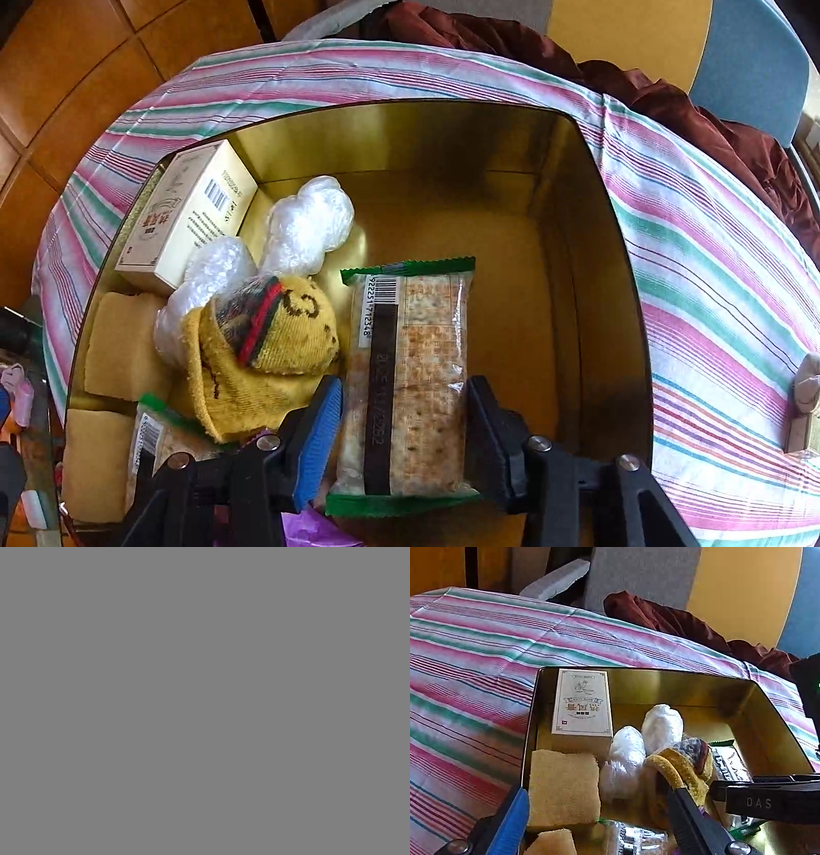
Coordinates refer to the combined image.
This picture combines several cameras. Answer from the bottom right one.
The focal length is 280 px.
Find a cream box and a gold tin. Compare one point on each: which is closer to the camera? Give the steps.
Cream box: at (581, 706), depth ≈ 25.2 cm
Gold tin: at (772, 713), depth ≈ 28.8 cm
Depths: 25.2 < 28.8
Closer: cream box
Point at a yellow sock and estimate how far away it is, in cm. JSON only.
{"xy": [683, 764], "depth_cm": 21.7}
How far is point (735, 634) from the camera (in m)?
0.898
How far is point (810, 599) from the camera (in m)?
0.742
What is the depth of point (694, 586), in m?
0.861
